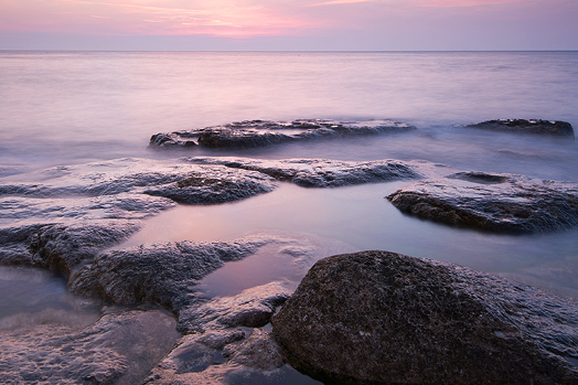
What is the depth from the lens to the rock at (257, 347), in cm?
233.4
